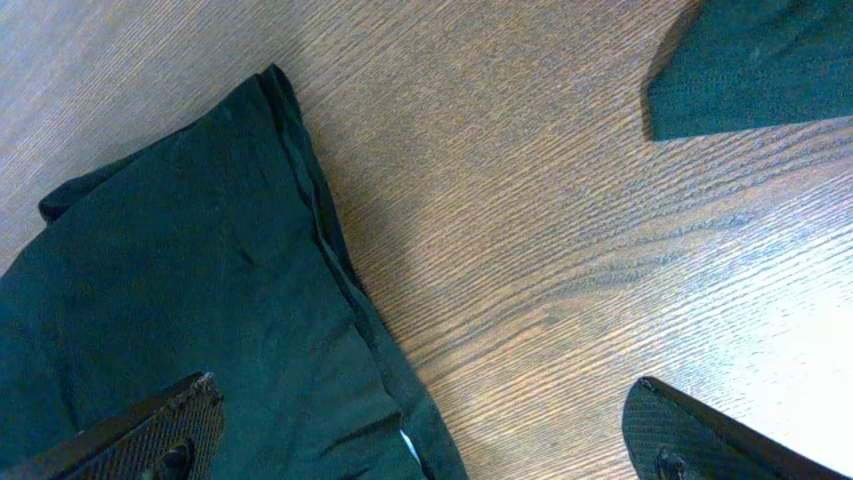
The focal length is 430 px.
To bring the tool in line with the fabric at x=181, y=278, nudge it left.
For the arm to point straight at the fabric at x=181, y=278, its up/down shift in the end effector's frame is 0.070 metres down.
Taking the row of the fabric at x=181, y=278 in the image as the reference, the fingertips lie below it.
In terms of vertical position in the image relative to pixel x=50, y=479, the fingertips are further up.
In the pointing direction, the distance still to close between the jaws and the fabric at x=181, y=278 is 0.173 metres.
